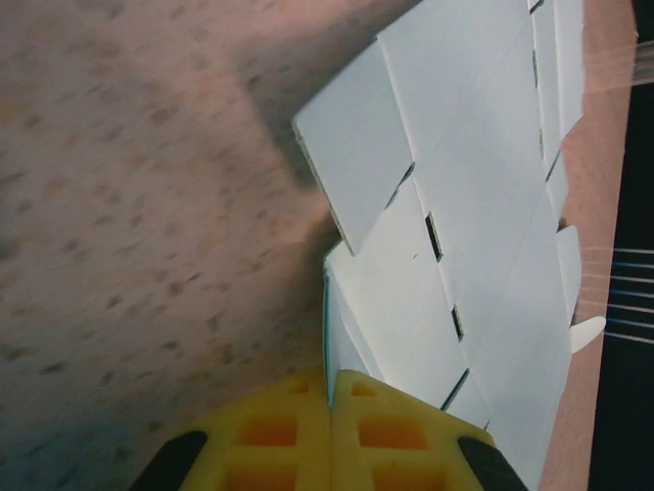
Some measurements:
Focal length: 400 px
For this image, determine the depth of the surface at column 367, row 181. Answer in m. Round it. Approx. 0.11 m
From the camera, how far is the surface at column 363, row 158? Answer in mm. Approx. 107 mm
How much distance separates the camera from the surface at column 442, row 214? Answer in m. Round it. Approx. 0.16 m
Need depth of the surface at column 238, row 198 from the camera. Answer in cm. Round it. Approx. 9 cm
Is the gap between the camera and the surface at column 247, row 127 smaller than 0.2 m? Yes
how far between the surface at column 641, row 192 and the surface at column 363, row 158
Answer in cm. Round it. Approx. 57 cm
